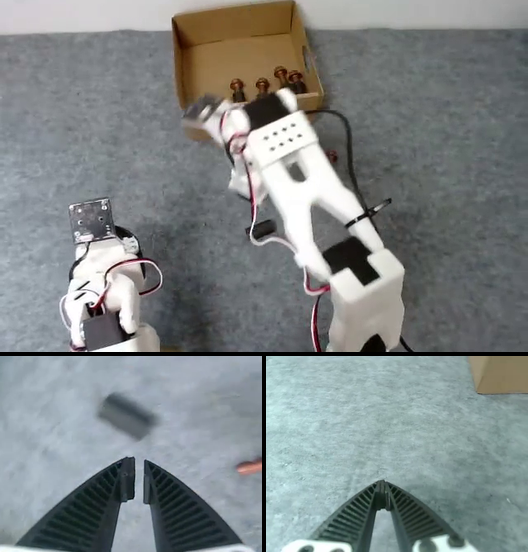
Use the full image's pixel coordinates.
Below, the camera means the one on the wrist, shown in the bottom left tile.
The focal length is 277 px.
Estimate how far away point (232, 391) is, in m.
0.192
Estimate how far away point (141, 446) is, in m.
0.210
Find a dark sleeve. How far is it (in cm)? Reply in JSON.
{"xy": [127, 416], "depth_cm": 19.1}
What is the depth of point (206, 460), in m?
0.216
